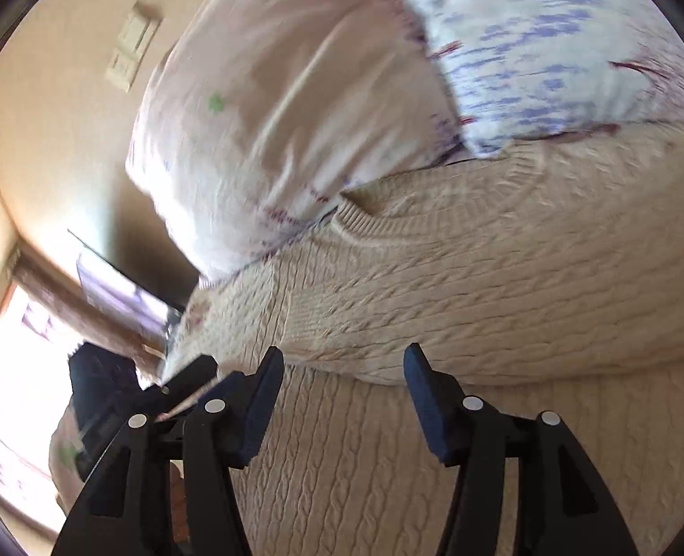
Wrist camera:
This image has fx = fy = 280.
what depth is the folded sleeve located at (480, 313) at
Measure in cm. 14.9
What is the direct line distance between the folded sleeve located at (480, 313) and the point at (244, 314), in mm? 305
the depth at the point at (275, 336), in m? 0.283
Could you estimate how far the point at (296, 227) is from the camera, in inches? 13.8
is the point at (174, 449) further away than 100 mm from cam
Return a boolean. false
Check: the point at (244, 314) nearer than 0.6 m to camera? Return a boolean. true
